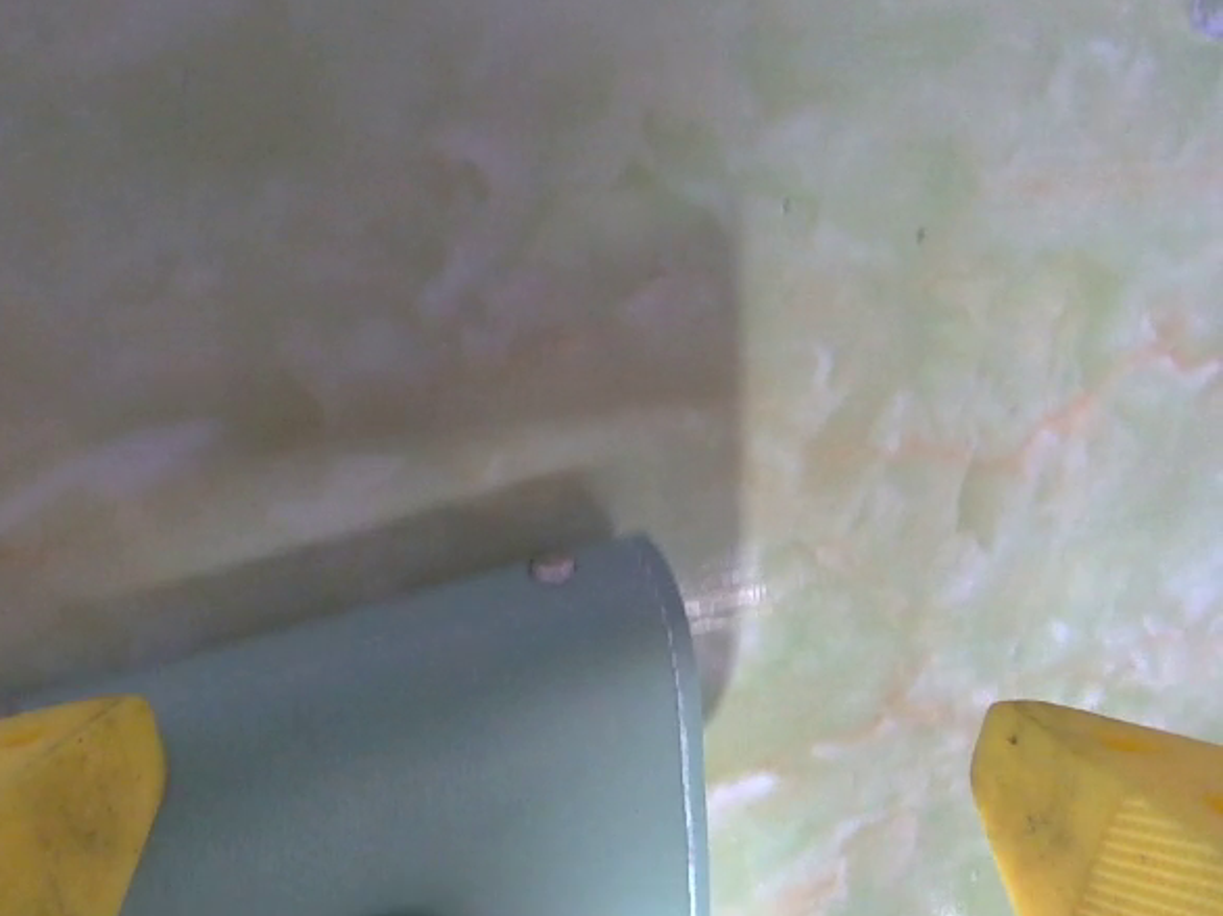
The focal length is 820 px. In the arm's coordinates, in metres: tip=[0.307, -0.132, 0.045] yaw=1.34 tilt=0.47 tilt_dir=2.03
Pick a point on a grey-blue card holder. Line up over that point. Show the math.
Grey-blue card holder: at (430, 766)
Spot straight below the gripper: (517, 626)
Error right in the image ≈ -0.014 m
Error up in the image ≈ -0.015 m
Image right, in the arm's axes = (cos(yaw), sin(yaw)) = (cos(1.34), sin(1.34)) = (0.229, 0.973)
Image up, in the arm's axes = (-sin(yaw), cos(yaw)) = (-0.973, 0.229)
Move = error right * image right + error up * image up = -0.014 * (0.229, 0.973) + (-0.015) * (-0.973, 0.229) = (0.011, -0.017) m
Target = tip + move = (0.307, -0.132) + (0.011, -0.017) = (0.318, -0.149) m
Distance to move = sqrt(0.011^2 + (-0.017)^2) = 0.02025 m
Lined up to begin with (within 0.02 m)? 0.02025 >= 0.02, so no
